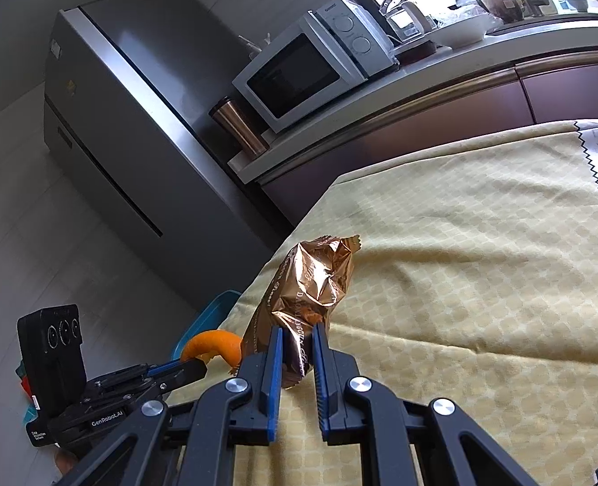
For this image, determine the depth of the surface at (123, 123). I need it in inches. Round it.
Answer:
Estimated at 26 in.
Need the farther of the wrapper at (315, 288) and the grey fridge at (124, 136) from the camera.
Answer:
The grey fridge, I'd say.
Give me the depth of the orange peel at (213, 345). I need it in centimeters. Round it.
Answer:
Close to 19 cm.
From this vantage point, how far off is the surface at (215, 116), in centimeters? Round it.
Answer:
It's about 70 cm away.
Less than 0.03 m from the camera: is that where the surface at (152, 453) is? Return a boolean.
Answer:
False
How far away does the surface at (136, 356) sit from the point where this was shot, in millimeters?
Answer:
Approximately 1226 mm.
